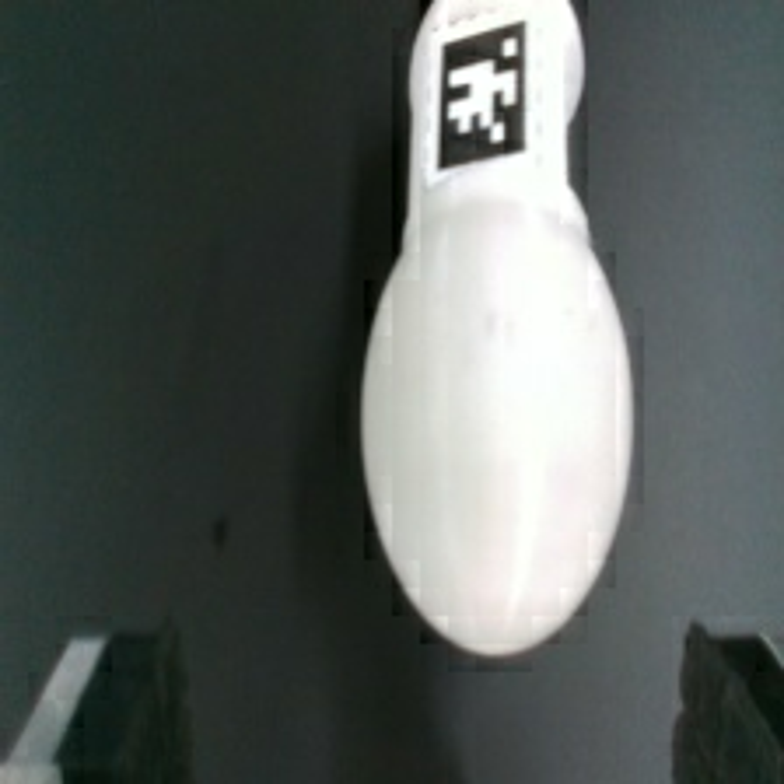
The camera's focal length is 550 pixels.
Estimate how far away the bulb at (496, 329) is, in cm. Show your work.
Physical size ≈ 5.3 cm
Edge pixels: (372, 329), (621, 329)
Size in the image = 621 − 372 = 249 px
Distance = focal length × physical size ÷ size in the image = 550 × 5.3 ÷ 249 = 11.7 cm
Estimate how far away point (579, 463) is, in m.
0.109
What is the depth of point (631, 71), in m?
0.174
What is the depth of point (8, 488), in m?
0.156
